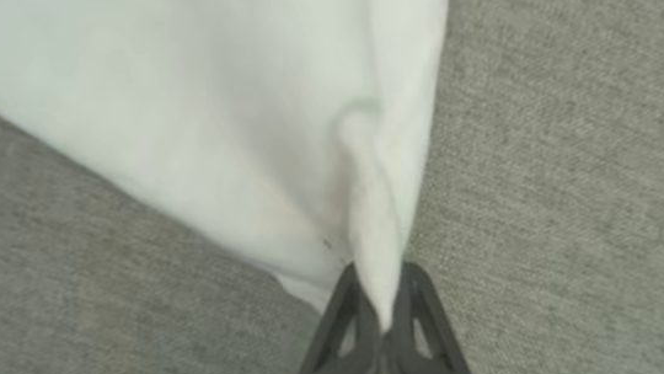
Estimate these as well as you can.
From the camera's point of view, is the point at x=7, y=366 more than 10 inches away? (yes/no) No.
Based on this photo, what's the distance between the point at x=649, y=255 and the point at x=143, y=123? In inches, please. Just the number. 4.1
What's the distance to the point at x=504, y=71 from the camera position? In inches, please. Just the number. 4.9
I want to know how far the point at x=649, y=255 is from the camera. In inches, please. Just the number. 4.8
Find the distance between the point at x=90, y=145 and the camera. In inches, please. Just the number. 4.5
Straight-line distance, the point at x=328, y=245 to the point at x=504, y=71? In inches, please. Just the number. 2.0
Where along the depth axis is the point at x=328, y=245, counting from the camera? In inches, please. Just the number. 4.5
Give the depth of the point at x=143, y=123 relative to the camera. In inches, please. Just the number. 4.5
